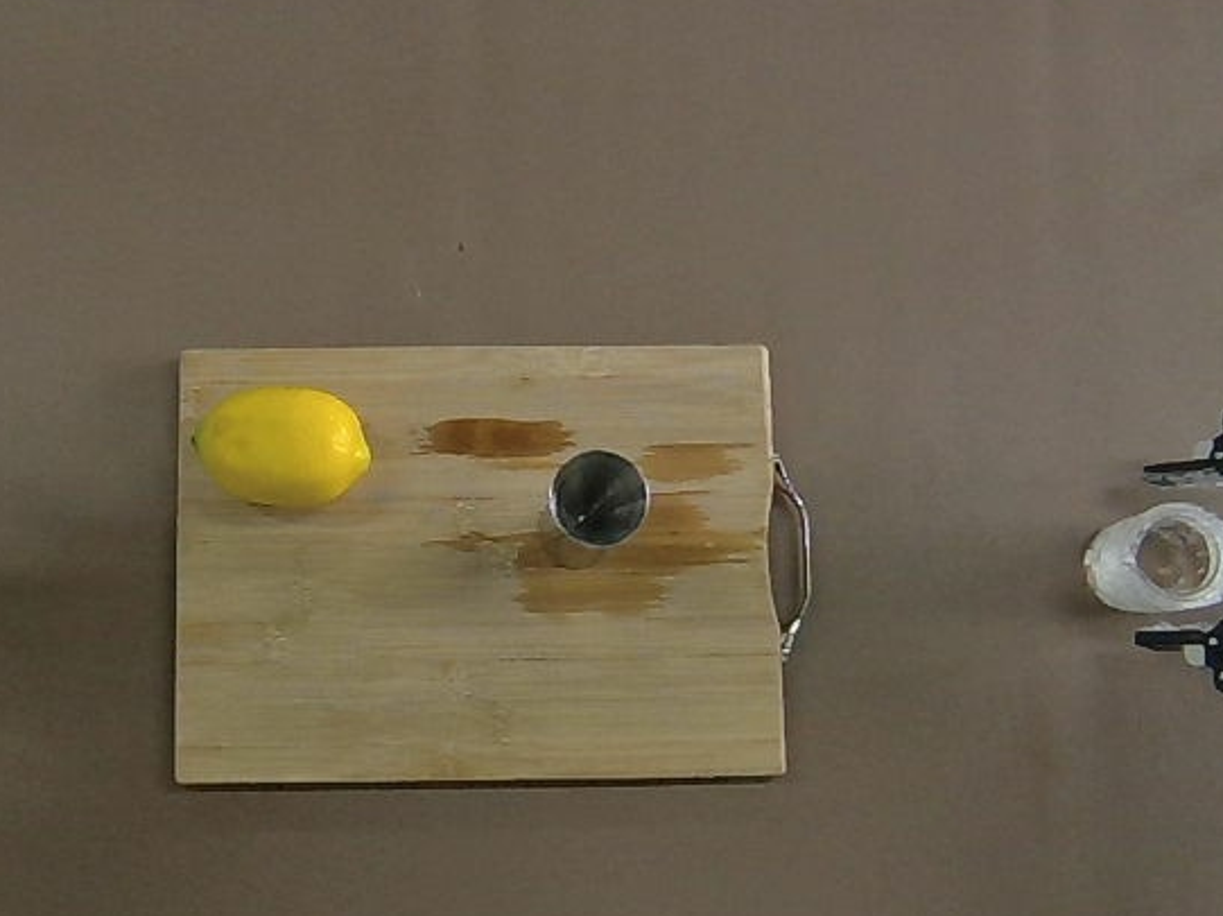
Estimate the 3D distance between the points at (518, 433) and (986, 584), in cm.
28.1
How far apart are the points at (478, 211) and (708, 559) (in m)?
0.243
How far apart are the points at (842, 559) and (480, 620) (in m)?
0.212
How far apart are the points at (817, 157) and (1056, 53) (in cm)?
15.8
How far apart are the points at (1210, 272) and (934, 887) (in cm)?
39.1
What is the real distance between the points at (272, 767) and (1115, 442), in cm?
51.5
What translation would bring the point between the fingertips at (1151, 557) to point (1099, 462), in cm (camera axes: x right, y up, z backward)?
-1.4, 5.4, -3.6
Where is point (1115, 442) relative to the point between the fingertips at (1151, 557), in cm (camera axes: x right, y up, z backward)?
-0.4, 6.6, -3.7
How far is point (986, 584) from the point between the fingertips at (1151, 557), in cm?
8.8
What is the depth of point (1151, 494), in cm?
88.9
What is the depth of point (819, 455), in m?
0.892
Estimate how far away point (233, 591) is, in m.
0.857
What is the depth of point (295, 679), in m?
0.852
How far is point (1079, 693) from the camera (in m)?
0.876
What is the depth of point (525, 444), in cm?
86.8
